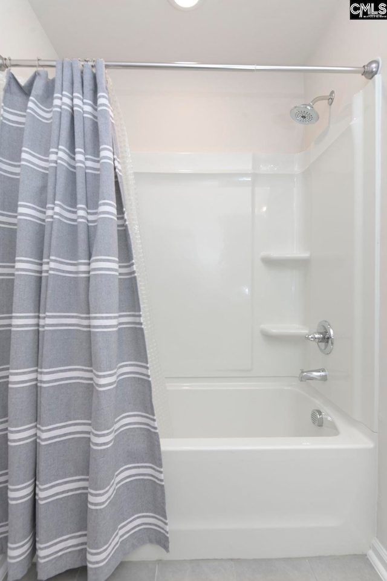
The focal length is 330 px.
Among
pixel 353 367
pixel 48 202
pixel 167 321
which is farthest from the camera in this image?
pixel 167 321

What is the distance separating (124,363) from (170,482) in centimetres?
46

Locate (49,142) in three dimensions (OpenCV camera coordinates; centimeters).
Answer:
(-49, -50, 114)

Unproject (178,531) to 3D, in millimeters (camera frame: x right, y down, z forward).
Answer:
(-53, 868, 1201)

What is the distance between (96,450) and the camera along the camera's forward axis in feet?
3.26

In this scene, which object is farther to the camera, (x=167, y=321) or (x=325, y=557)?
(x=167, y=321)

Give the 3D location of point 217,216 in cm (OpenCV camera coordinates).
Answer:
(14, -42, 190)

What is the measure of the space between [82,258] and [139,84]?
59.3 inches

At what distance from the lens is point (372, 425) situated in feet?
3.98

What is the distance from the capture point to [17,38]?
1.45 meters

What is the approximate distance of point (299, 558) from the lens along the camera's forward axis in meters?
1.23

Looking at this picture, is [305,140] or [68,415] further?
[305,140]

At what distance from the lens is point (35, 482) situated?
1058 millimetres

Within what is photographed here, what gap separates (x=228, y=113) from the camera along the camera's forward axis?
6.63ft

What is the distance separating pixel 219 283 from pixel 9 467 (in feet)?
4.20

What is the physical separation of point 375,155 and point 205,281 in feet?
3.34

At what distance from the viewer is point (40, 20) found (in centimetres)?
166

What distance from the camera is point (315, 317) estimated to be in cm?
168

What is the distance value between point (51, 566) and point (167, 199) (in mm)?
1653

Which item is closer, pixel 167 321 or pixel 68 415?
pixel 68 415

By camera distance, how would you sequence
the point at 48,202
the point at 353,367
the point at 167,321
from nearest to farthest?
the point at 48,202, the point at 353,367, the point at 167,321

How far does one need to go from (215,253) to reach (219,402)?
84 cm

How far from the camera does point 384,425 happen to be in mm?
1181
